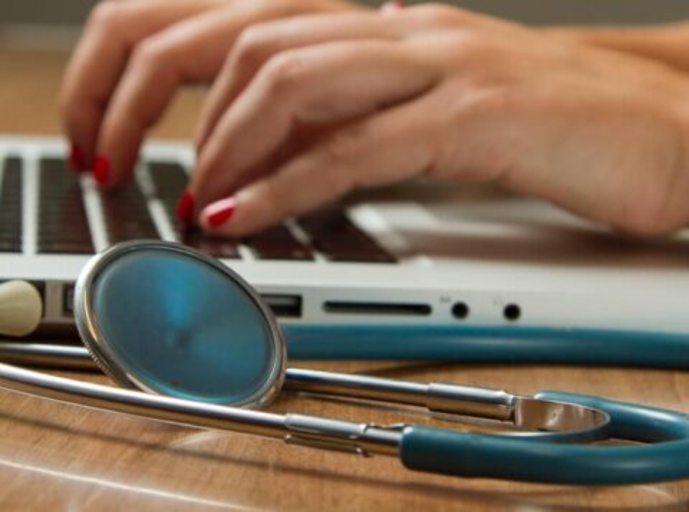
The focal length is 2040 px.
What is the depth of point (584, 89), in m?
0.556
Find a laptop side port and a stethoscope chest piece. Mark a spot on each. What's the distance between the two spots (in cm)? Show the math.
Laptop side port: pixel (378, 309), depth ≈ 46.7 cm
Stethoscope chest piece: pixel (178, 326), depth ≈ 41.1 cm
Offset across the image ≈ 4.1 cm
Depth offset = 46.7 − 41.1 = 5.6 cm
Distance = √(offset across the image² + depth offset²) = √(4.1² + 5.6²) = 6.9 cm
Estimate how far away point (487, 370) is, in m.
0.449
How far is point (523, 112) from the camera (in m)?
0.549
